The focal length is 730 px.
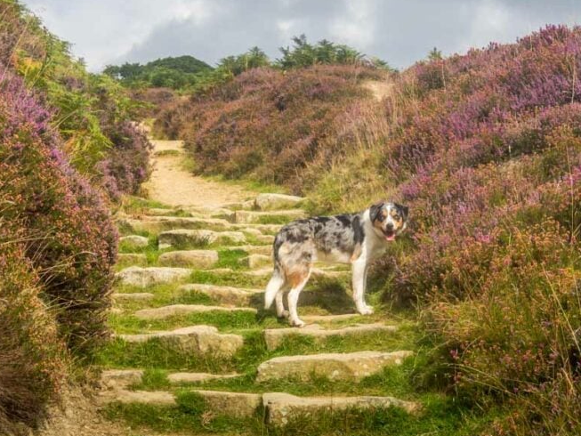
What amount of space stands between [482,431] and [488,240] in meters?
2.20

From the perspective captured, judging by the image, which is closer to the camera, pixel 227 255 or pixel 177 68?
pixel 227 255

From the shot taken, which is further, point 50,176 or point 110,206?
point 110,206

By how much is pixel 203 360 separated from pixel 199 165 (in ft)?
38.9

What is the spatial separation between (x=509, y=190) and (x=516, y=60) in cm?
487

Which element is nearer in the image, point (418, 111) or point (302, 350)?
point (302, 350)

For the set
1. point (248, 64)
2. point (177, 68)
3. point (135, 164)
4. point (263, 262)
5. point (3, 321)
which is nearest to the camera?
point (3, 321)

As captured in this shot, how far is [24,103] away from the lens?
7.59m

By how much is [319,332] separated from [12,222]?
10.0ft

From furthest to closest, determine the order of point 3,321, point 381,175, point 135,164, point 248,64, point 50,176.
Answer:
1. point 248,64
2. point 135,164
3. point 381,175
4. point 50,176
5. point 3,321

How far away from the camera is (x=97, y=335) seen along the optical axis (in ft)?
20.5

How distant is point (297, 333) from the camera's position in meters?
6.97

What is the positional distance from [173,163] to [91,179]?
8.92m

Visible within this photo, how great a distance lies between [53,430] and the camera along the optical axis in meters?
5.05

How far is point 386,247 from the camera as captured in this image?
802 centimetres

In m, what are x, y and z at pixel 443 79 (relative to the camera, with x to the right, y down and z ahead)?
(2.85, -2.59, 13.71)

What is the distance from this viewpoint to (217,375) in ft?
20.8

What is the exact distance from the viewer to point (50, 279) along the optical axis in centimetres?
579

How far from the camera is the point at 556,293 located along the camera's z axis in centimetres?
536

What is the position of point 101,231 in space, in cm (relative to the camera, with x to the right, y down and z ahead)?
(-173, 13, 661)

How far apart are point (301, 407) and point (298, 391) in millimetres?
528

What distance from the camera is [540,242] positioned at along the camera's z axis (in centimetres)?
623

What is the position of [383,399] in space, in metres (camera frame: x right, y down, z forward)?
(0.69, 1.36, 5.56)
